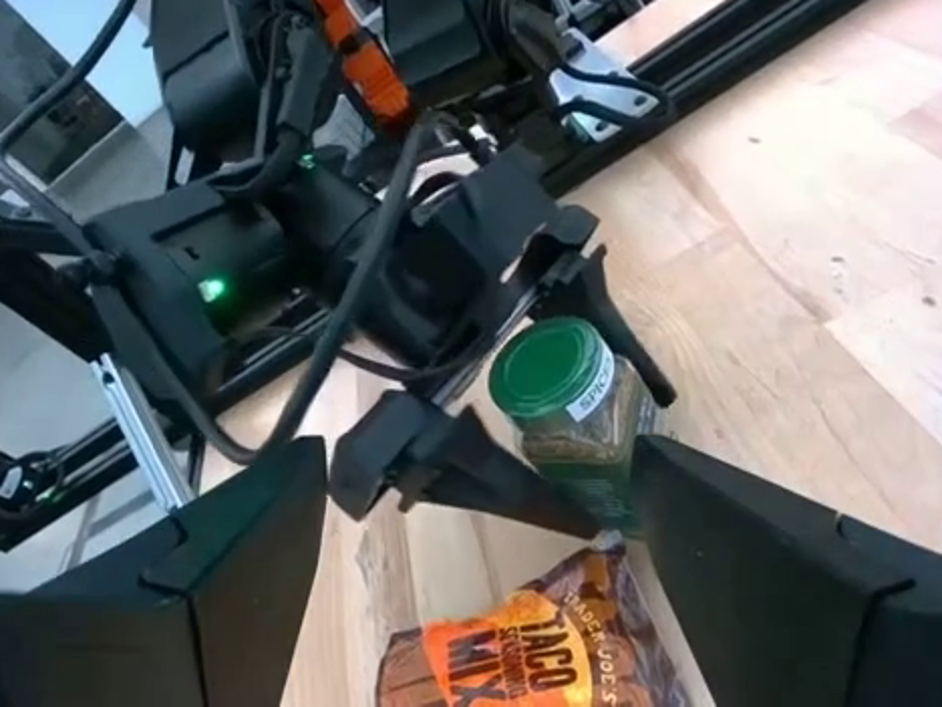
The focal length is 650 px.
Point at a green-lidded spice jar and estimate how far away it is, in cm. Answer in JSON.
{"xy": [568, 393], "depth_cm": 22.0}
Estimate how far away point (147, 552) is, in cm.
6.5
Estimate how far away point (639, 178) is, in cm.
43.8
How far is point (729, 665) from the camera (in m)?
0.08
